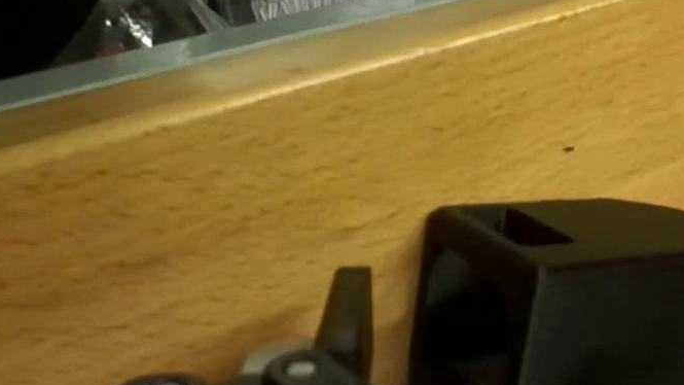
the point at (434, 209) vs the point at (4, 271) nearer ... point at (4, 271)
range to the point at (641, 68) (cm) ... 20.6
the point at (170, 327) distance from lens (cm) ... 17.2
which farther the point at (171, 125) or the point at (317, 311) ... point at (317, 311)
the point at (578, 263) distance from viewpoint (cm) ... 16.0
